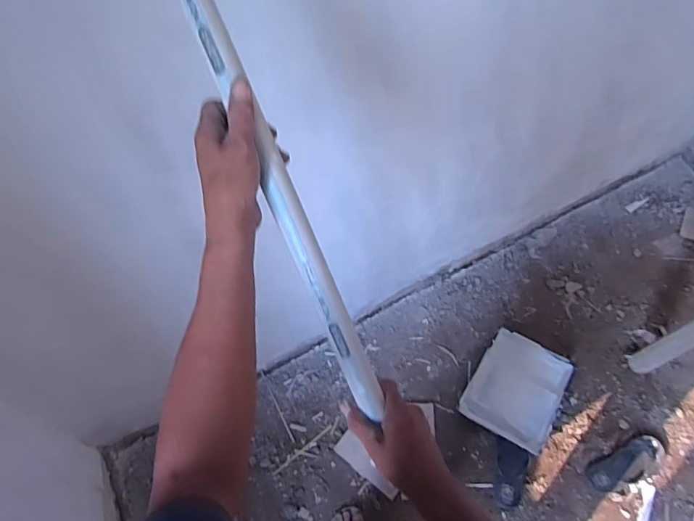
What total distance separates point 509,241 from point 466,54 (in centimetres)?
101.9

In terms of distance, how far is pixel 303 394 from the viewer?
61.76 inches

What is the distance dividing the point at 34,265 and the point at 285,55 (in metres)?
0.669

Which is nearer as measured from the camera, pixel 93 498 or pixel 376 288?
pixel 93 498

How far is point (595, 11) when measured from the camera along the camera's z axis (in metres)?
1.099

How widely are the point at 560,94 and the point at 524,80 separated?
165 millimetres

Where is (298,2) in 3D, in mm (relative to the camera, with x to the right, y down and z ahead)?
(-76, -401, 729)

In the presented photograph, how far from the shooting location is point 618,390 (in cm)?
156.1

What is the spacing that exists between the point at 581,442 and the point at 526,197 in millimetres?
820

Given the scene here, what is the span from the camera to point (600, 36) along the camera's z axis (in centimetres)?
116.5

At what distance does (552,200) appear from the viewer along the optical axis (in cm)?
180.4

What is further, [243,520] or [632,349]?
[632,349]

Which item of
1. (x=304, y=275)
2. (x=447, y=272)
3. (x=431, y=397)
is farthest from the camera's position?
(x=447, y=272)

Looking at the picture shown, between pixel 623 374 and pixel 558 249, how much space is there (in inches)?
21.10

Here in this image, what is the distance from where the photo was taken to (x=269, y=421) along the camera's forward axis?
1.522 metres

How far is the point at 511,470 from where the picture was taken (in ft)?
4.660

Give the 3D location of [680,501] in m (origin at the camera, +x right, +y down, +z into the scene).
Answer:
(0.982, 0.708, 1.380)

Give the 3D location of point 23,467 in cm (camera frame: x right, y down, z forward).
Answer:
(-67.6, 43.3, 98.0)

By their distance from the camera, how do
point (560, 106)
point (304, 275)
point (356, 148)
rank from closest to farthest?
1. point (304, 275)
2. point (356, 148)
3. point (560, 106)

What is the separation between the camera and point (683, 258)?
181.1cm

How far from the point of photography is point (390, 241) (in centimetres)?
142.8

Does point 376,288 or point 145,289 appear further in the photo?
point 376,288

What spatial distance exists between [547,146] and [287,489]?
132.0 cm
